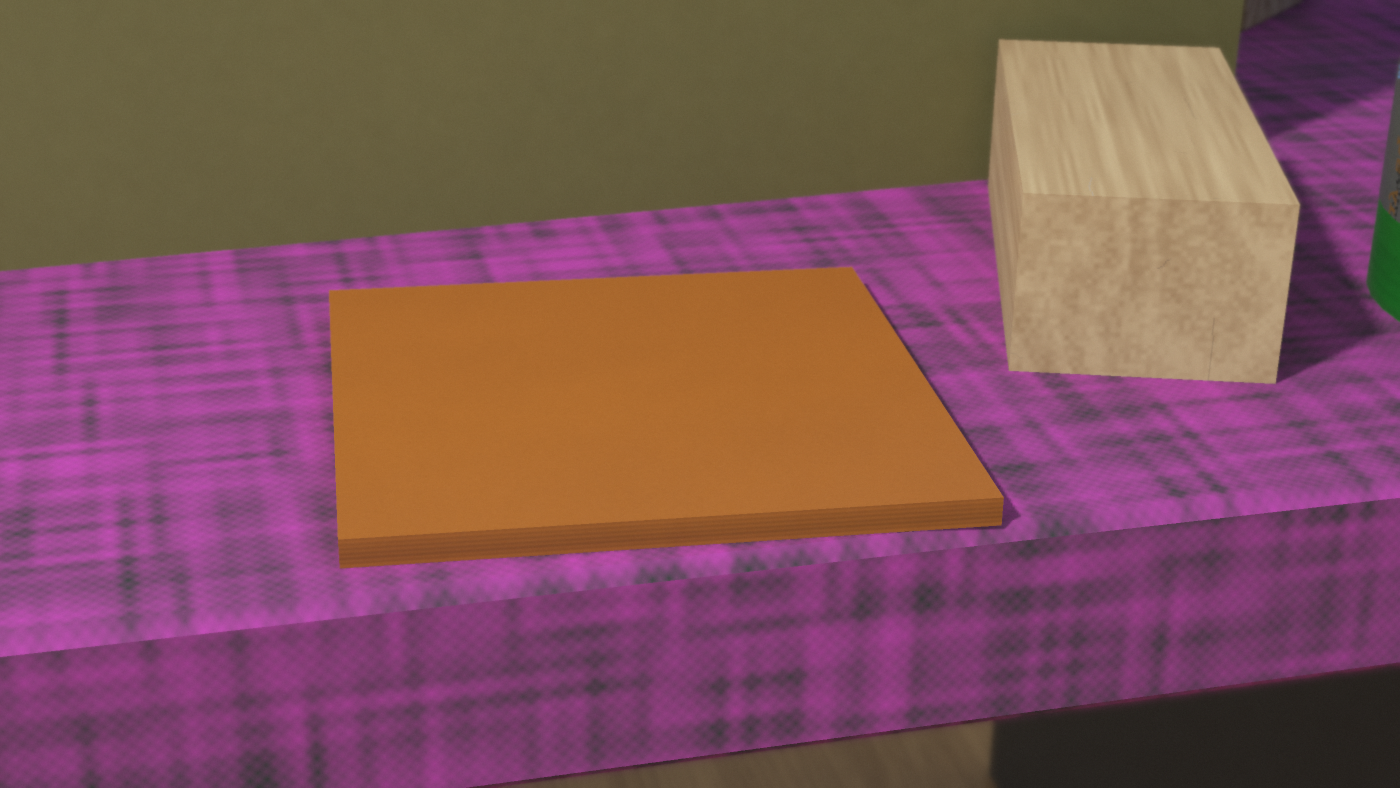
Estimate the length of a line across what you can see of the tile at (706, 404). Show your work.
Actual size ≈ 8.3 cm
Opposite edges: (334, 429), (933, 390)
Apparent size = √((933 - 334)² + (429 - 390)²) = 600 px
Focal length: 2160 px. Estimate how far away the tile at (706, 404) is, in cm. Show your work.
Depth = focal length × actual size / apparent size = 2160 × 8.3 / 600 = 29.9 cm
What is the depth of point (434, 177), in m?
0.37
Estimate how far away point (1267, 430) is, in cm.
30.2
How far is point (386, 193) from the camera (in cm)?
36.6
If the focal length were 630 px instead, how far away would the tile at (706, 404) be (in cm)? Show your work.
Depth = focal length × actual size / apparent size = 630 × 8.3 / 600 = 8.7 cm
